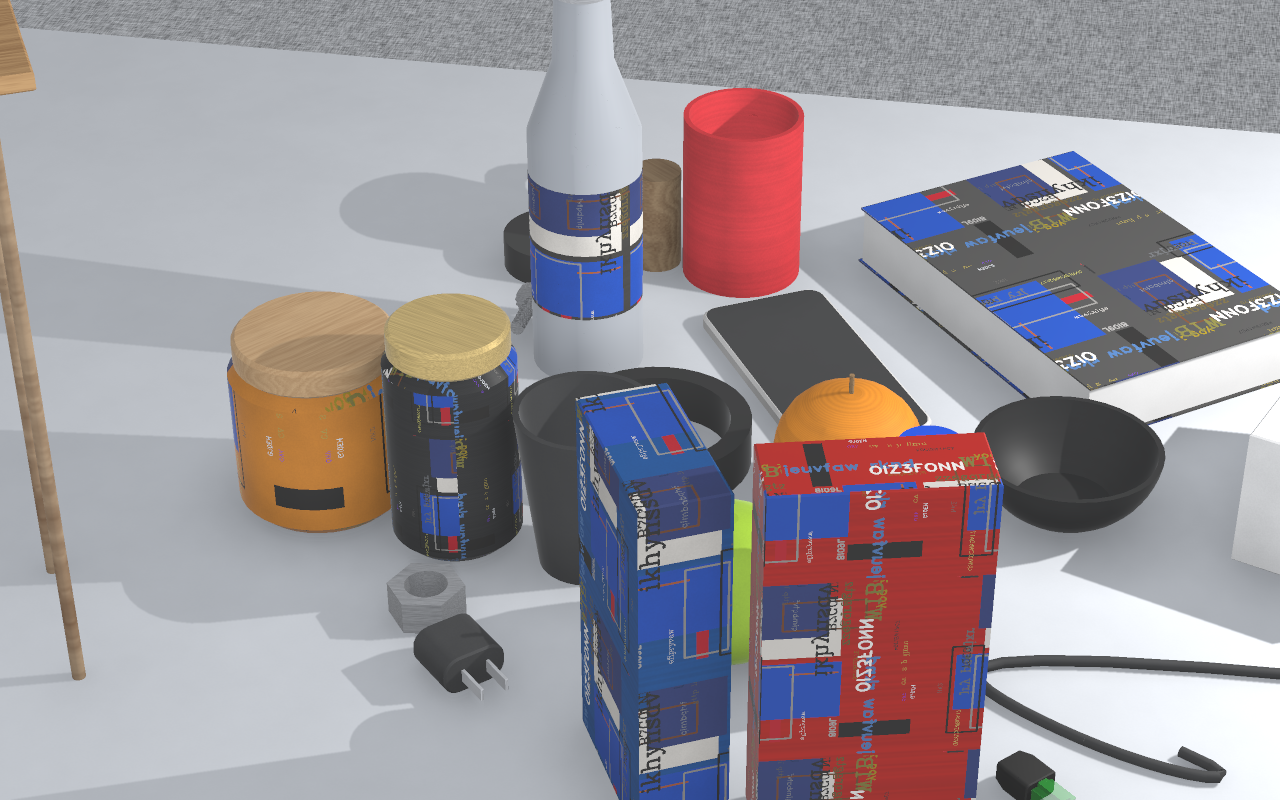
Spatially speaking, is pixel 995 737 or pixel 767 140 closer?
pixel 995 737

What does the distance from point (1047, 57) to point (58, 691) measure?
2.755 meters

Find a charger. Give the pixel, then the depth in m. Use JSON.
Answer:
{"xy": [460, 654], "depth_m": 1.127}

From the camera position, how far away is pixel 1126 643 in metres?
1.163

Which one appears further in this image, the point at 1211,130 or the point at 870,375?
the point at 1211,130

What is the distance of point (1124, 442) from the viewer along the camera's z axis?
126.2cm

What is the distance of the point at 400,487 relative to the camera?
1.202 m

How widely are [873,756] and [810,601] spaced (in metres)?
0.086

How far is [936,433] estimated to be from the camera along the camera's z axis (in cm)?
109.0

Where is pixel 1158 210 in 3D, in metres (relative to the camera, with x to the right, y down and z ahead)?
(0.297, -0.108, 1.440)

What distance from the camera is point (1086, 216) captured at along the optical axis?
1.434 m

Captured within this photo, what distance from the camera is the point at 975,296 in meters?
1.360

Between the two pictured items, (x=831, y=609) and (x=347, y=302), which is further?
(x=347, y=302)

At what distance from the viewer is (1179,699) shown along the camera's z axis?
3.705 feet

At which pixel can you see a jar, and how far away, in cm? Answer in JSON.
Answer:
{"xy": [310, 411], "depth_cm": 119.4}

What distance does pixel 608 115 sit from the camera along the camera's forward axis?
1.277 m

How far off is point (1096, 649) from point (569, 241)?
349 millimetres

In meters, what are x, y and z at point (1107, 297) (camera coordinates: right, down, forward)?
(0.252, -0.055, 1.358)

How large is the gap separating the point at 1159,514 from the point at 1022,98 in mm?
2383
